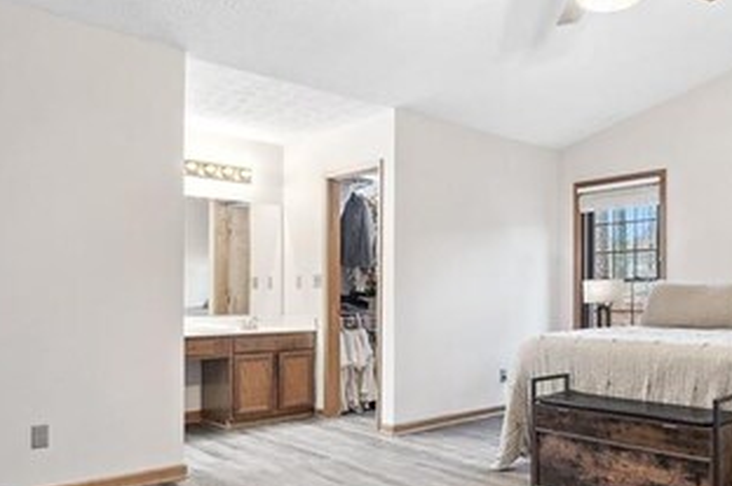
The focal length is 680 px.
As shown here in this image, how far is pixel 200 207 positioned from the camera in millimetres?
6403

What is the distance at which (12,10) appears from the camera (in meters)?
3.86

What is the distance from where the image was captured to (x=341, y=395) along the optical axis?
5982mm

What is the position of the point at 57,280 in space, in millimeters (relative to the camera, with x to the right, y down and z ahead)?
(-1534, 217, 3862)

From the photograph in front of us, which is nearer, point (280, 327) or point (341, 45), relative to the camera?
point (341, 45)

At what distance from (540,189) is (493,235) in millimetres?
816

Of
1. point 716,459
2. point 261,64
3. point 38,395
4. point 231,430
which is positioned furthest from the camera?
point 231,430

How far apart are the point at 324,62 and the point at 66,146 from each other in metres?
1.56

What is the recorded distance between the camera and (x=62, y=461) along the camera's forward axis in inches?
149

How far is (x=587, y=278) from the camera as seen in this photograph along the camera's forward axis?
20.5 ft

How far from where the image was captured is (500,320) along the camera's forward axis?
19.2 feet

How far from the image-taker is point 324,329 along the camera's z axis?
603cm

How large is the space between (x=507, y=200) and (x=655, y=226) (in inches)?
52.6

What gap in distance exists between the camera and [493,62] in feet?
15.5

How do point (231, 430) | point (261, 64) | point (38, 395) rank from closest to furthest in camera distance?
point (38, 395), point (261, 64), point (231, 430)

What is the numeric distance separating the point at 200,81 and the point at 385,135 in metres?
1.33

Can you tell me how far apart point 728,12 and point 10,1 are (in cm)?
410

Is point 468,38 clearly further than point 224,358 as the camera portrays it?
No

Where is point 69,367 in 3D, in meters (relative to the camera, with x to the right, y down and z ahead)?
(-1.50, 0.67, 3.85)

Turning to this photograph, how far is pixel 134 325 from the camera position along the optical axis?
13.4 ft

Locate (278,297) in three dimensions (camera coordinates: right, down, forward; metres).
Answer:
(-0.77, 0.53, 6.62)

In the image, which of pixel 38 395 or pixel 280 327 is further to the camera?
pixel 280 327

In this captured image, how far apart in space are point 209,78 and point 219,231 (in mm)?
1834
